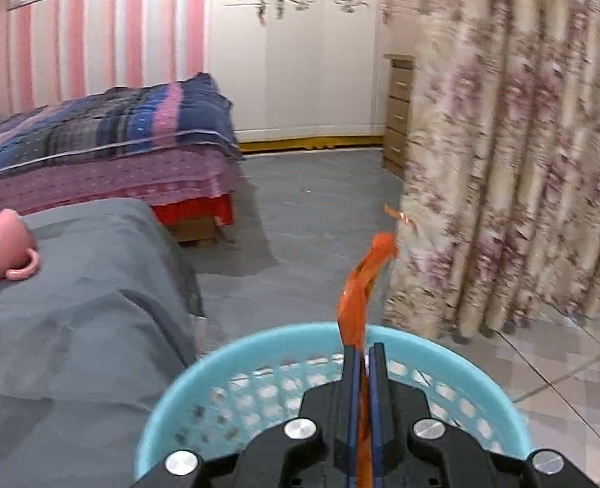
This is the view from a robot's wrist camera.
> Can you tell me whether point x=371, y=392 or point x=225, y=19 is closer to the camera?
Point x=371, y=392
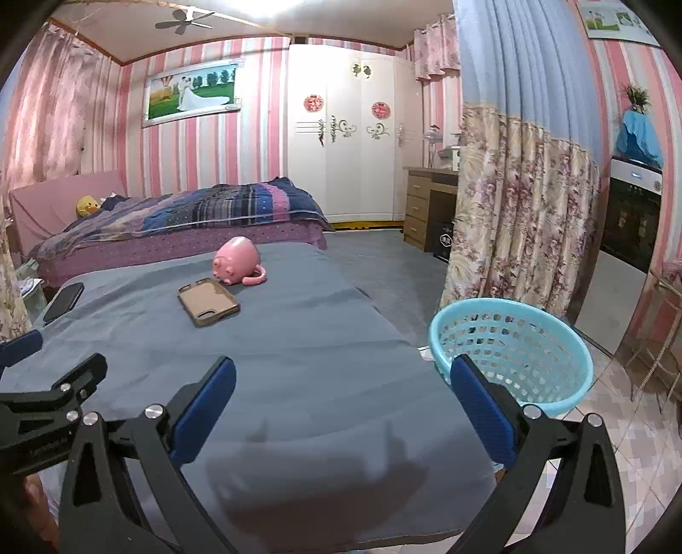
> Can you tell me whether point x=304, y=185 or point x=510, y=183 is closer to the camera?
Point x=510, y=183
